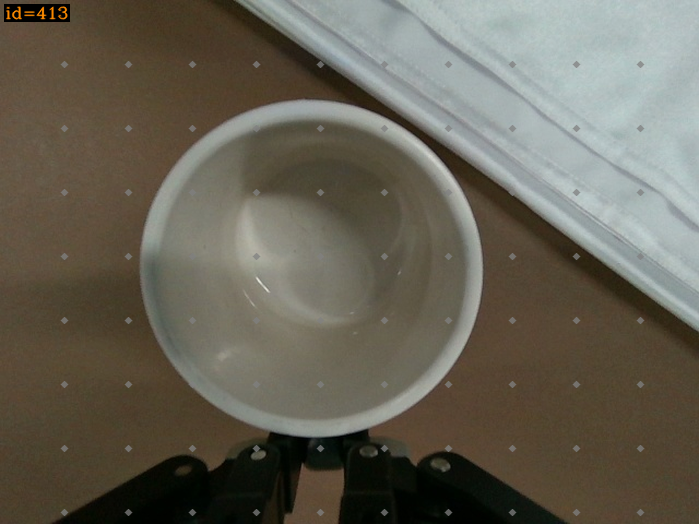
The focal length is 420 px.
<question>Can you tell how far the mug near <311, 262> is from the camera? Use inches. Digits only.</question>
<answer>7</answer>
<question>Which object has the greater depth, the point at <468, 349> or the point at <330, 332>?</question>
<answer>point at <468, 349></answer>
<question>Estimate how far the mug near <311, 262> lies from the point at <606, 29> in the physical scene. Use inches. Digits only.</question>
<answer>7</answer>
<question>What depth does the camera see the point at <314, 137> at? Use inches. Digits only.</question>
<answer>5</answer>
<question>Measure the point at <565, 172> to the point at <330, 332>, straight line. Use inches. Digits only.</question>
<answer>5</answer>
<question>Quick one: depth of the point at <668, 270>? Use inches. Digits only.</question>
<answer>8</answer>
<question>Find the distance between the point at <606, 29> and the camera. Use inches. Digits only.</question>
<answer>8</answer>
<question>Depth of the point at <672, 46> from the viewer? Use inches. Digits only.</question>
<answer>8</answer>
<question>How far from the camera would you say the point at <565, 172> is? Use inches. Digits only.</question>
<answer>8</answer>
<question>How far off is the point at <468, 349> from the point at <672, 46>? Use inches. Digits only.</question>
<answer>7</answer>
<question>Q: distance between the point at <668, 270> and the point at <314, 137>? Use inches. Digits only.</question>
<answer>7</answer>
